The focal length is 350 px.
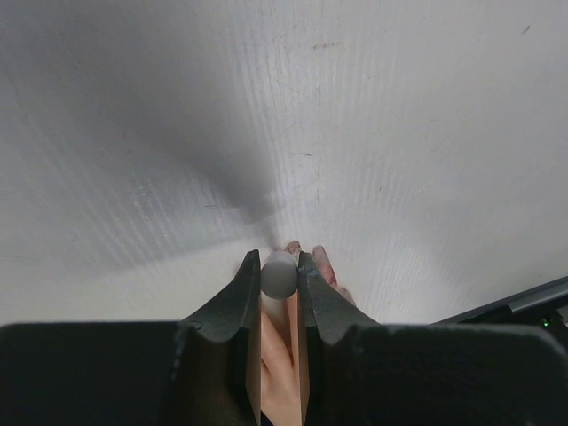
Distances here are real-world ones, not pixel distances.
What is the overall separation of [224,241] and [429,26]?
11.9 cm

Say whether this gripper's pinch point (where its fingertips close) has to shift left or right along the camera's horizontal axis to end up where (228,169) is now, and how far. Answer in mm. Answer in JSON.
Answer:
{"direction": "left", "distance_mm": 21}

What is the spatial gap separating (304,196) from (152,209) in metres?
0.066

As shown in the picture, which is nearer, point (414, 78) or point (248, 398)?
point (248, 398)

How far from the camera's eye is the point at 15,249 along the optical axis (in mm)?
132

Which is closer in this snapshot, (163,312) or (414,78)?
(414,78)

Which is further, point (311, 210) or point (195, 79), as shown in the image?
point (311, 210)

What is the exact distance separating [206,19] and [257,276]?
78mm

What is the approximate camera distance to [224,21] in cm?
10.0

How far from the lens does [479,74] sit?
0.141m

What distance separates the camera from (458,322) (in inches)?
13.47

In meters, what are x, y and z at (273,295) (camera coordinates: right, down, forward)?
(-0.004, 0.028, 0.124)

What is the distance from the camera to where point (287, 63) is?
114 mm

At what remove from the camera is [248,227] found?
0.162 meters

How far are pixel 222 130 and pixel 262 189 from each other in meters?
0.034

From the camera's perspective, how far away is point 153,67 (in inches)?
4.04

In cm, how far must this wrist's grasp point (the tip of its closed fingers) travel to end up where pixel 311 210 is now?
3.1

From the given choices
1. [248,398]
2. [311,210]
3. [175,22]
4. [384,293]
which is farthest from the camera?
[384,293]

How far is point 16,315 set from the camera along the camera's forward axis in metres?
0.156

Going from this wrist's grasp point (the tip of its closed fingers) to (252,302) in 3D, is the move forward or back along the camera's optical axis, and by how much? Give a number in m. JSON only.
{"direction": "back", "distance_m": 0.058}

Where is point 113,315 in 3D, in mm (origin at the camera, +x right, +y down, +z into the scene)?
(-88, 50, 177)

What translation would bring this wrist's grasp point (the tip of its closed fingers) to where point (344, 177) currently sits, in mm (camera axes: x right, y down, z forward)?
(28, -36, 9)

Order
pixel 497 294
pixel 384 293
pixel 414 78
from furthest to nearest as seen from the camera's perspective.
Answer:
pixel 497 294 > pixel 384 293 > pixel 414 78

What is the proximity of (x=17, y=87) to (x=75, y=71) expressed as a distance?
0.016 metres

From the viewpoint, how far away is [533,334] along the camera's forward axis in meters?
0.034

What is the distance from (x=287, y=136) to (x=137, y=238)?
0.250 feet

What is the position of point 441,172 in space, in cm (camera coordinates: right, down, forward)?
(8.0, -2.3, 17.7)
